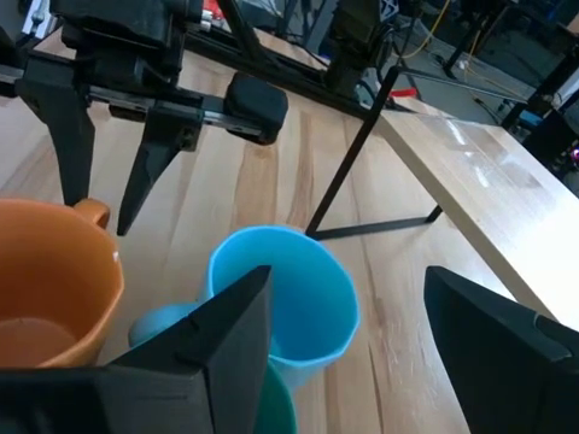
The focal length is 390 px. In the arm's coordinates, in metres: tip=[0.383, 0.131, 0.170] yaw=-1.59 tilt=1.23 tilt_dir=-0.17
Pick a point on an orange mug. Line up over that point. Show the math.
Orange mug: pixel (30, 277)
Going straight down, the gripper lands: below the picture
Error right in the picture ≈ -0.123 m
Error up in the picture ≈ 0.065 m
Picture right, in the arm's axes = (cos(yaw), sin(yaw)) = (cos(-1.59), sin(-1.59)) = (-0.019, -1.000)
Picture up, in the arm's axes = (-sin(yaw), cos(yaw)) = (1.000, -0.019)
Move = error right * picture right + error up * picture up = -0.123 * (-0.019, -1.000) + 0.065 * (1.000, -0.019) = (0.067, 0.122) m
Target = tip + move = (0.383, 0.131) + (0.067, 0.122) = (0.450, 0.253) m
Length of the move = sqrt(0.067^2 + 0.122^2) = 0.139 m
Lined up already (within 0.02 m)? 0.139 >= 0.02, so no
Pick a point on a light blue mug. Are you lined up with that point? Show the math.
Light blue mug: pixel (315, 308)
Going straight down, the gripper lands: below the picture
Error right in the picture ≈ 0.035 m
Error up in the picture ≈ 0.077 m
Picture right, in the arm's axes = (cos(yaw), sin(yaw)) = (cos(-1.59), sin(-1.59)) = (-0.019, -1.000)
Picture up, in the arm's axes = (-sin(yaw), cos(yaw)) = (1.000, -0.019)
Move = error right * picture right + error up * picture up = 0.035 * (-0.019, -1.000) + 0.077 * (1.000, -0.019) = (0.076, -0.036) m
Target = tip + move = (0.383, 0.131) + (0.076, -0.036) = (0.459, 0.095) m
Length of the move = sqrt(0.076^2 + (-0.036)^2) = 0.084 m
Lined up (within 0.02 m)? 0.084 >= 0.02, so no
